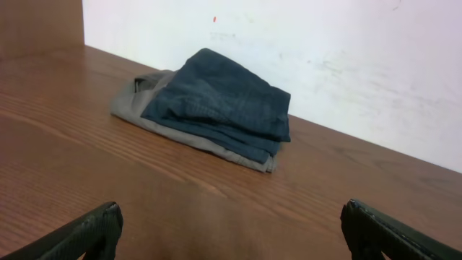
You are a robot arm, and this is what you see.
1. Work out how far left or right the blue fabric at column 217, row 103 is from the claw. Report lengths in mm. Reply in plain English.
Maybe 25 millimetres to the left.
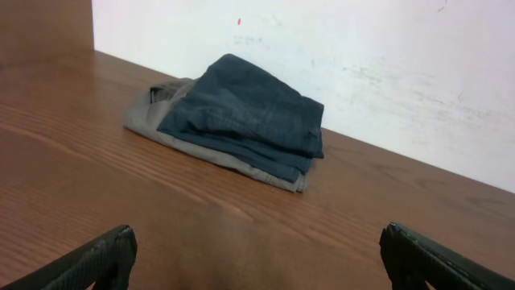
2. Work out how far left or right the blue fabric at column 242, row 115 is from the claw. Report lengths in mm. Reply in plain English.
Maybe 25 millimetres to the left.
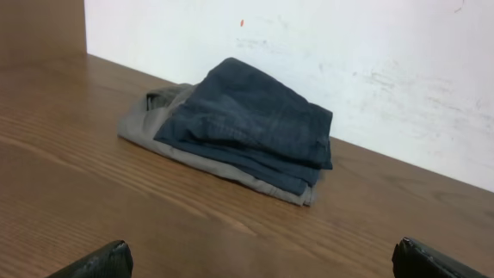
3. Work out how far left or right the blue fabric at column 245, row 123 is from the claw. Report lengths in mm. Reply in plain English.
Maybe 25 millimetres to the left.
